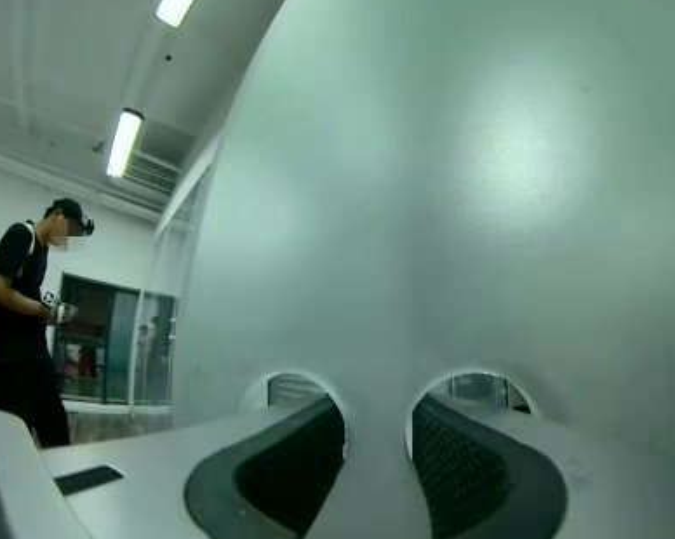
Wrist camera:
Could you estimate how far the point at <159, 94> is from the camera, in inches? I'd say 98 in.
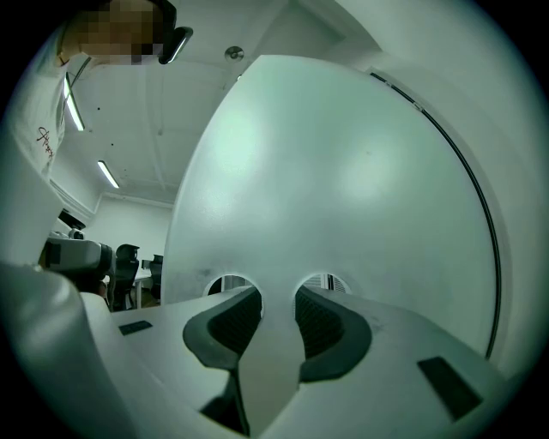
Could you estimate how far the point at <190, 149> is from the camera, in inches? I'd say 102 in.
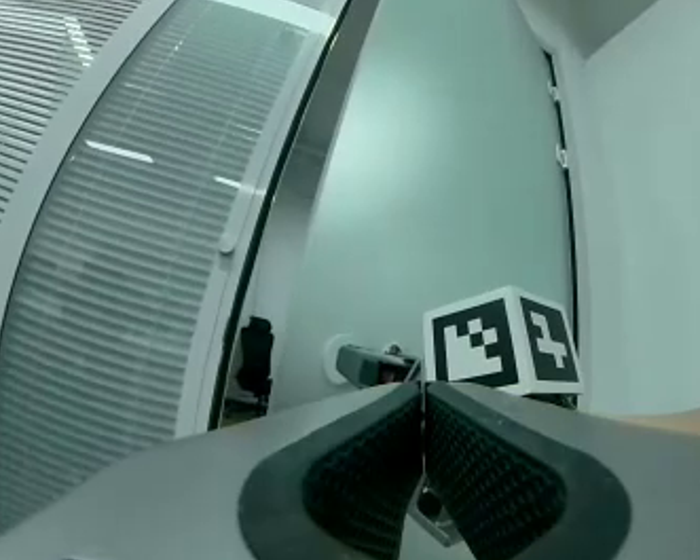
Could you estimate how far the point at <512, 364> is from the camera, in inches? I'd say 6 in.
